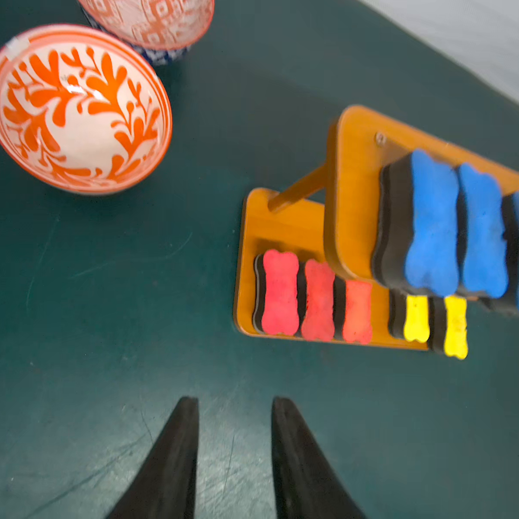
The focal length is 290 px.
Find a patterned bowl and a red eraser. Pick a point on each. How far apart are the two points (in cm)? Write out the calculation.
Patterned bowl: pixel (75, 96), depth ≈ 22.8 cm
Red eraser: pixel (277, 265), depth ≈ 26.5 cm
Offset across the image ≈ 20.7 cm
Depth offset = 26.5 - 22.8 = 3.7 cm
Distance = √(offset across the image² + depth offset²) = √(20.7² + 3.7²) = 21.0 cm
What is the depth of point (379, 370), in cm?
32.1
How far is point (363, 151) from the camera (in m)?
0.17
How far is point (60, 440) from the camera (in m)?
0.21
